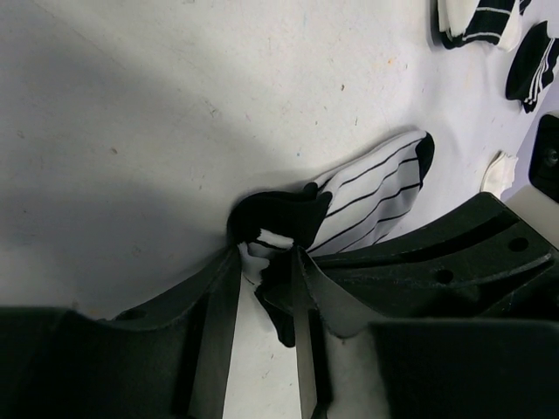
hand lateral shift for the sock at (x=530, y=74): 0.299 m right
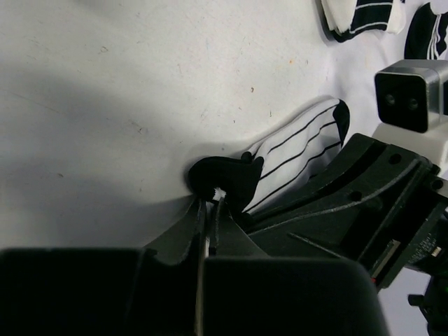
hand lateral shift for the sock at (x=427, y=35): 0.292 m right
